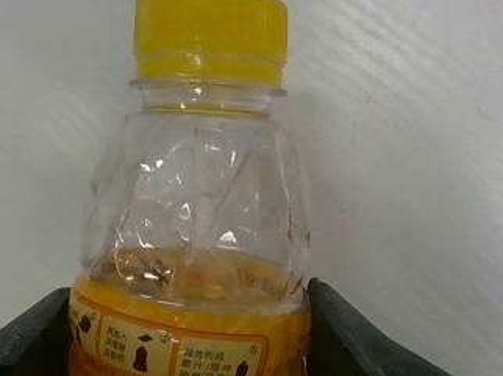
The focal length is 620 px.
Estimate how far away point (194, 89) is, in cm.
11.7
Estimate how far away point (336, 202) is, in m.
0.200
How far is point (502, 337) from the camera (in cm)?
19.2
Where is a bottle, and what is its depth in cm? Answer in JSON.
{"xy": [186, 336], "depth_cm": 10.6}
